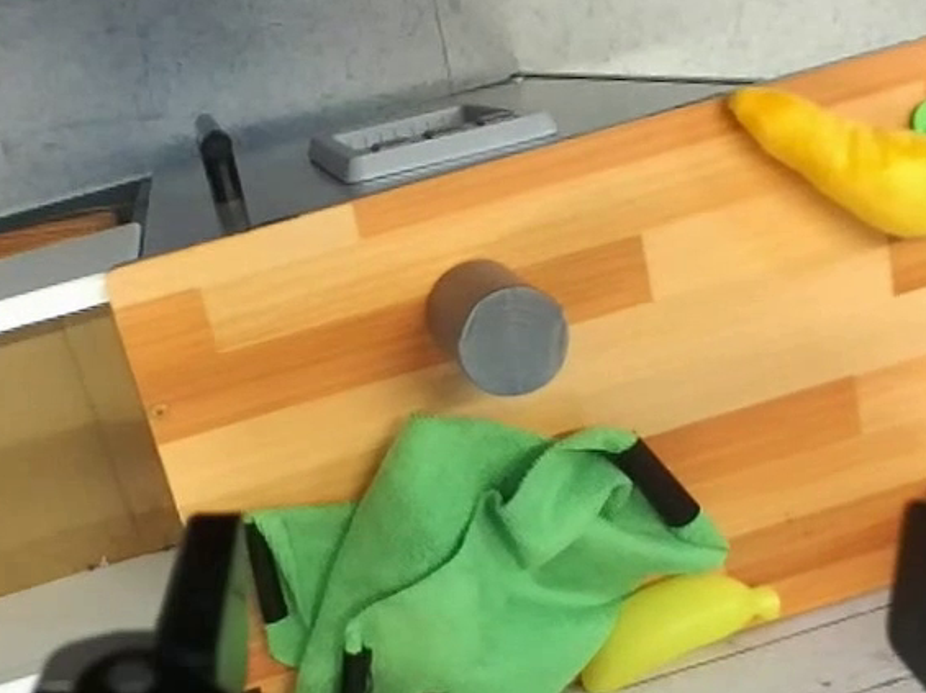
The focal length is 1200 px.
Query: Find the grey cylinder. Give the pixel, then the depth in inches.
Result: (510, 338), 18.2 inches
Query: Find a yellow banana and give the pixel.
Result: (674, 628)
Query: dark end strip visible?
Result: Yep
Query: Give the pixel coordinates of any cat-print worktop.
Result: Not visible
